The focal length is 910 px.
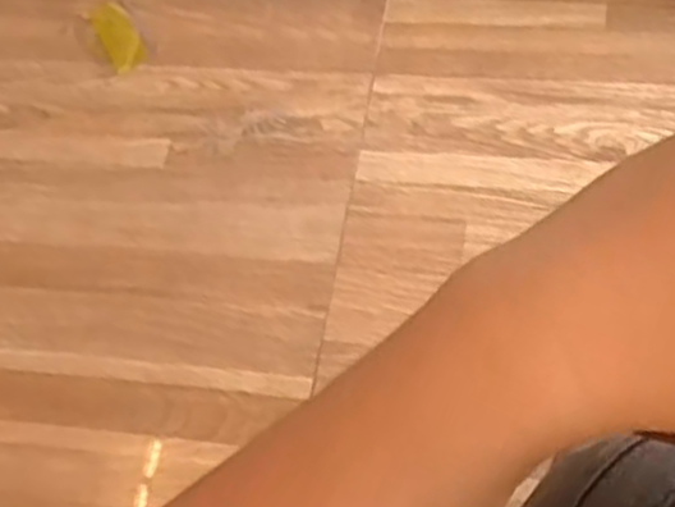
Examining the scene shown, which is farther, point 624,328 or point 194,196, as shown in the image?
point 194,196

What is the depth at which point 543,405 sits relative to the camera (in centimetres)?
19.5

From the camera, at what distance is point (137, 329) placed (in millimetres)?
709

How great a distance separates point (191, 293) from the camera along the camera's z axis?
2.329 ft

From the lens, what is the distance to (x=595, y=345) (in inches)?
7.48

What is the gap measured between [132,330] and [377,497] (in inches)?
20.40

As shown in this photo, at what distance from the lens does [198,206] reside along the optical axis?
74.1cm

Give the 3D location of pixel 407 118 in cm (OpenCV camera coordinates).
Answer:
(5.8, -11.1, 75.1)

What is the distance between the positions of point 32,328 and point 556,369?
600 millimetres

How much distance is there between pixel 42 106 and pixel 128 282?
205 millimetres

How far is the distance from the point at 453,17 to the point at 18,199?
0.398 meters

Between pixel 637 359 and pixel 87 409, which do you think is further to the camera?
pixel 87 409

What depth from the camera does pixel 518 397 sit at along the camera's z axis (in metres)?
0.195

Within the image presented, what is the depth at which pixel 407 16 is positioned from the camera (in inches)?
31.27

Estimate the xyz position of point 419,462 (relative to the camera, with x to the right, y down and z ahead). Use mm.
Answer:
(19, 48, 211)

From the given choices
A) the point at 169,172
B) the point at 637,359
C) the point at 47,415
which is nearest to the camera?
the point at 637,359

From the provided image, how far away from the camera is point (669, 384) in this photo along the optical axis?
18.7 cm

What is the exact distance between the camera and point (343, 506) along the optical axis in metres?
0.223

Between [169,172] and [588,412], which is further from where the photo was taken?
[169,172]

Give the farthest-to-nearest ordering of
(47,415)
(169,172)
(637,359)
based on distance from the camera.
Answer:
(169,172) > (47,415) > (637,359)

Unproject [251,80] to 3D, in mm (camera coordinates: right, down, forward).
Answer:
(-73, -149, 793)

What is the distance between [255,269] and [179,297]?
61 millimetres

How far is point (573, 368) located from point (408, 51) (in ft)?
2.031
